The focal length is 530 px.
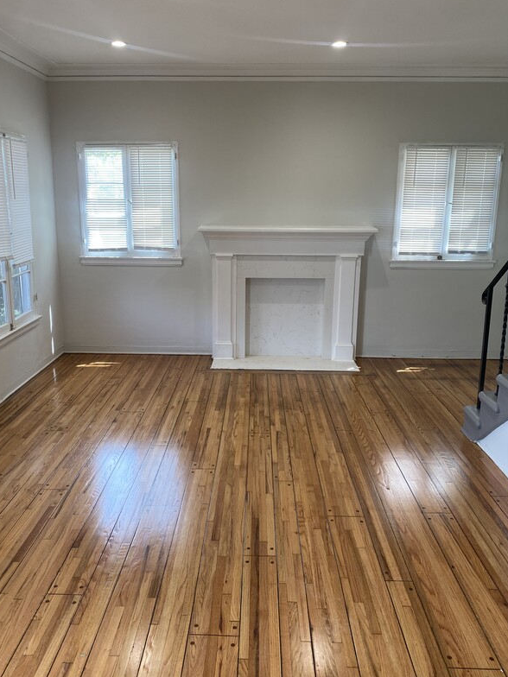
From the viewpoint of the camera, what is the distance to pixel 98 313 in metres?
5.64

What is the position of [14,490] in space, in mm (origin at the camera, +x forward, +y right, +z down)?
(3109, -1396, 887)

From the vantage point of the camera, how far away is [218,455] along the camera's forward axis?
3.55 m

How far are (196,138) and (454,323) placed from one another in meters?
3.27

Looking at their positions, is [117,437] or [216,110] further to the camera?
[216,110]

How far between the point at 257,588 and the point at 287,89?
444 centimetres

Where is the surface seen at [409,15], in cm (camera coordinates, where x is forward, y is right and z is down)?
(338, 101, -210)

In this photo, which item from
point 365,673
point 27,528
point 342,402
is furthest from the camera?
point 342,402

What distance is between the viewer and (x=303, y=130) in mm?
5149

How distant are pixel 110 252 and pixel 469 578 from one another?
440 cm

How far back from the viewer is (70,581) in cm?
240

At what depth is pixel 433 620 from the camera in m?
2.20

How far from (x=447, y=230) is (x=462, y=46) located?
5.74 feet

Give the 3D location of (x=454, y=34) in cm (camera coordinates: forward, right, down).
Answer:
(383, 147, -223)

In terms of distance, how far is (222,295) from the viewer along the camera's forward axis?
17.6 feet

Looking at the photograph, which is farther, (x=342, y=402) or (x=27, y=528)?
(x=342, y=402)

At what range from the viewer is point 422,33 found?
3778mm

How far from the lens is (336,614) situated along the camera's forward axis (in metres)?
2.23

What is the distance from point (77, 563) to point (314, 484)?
4.61 feet

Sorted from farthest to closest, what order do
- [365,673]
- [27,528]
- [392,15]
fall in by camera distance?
[392,15] → [27,528] → [365,673]

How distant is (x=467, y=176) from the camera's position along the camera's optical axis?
5.24 metres

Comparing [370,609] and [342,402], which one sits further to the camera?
[342,402]

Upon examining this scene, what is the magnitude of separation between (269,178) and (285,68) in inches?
39.4
